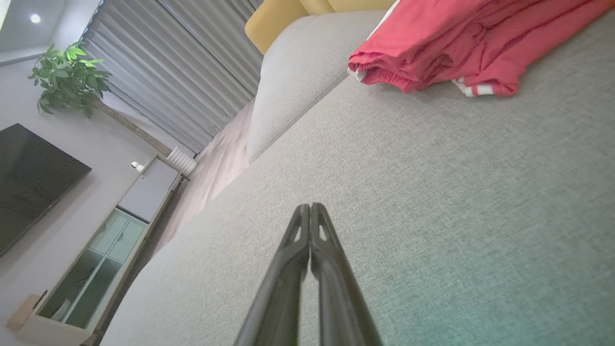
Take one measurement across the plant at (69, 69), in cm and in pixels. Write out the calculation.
Physical size ≈ 71.4 cm
Edge pixels: (65, 109), (72, 43)
Size in pixels = √((72 - 65)² + (109 - 43)²) = 66 px
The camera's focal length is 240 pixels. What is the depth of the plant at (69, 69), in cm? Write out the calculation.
Distance = focal length × physical size / size in pixels = 240 × 71.4 / 66 = 259.6 cm
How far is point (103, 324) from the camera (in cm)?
169.5
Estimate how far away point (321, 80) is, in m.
0.57
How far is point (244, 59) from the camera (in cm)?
328.8
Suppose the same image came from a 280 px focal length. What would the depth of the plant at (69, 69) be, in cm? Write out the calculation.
Distance = focal length × physical size / size in pixels = 280 × 71.4 / 66 = 302.9 cm
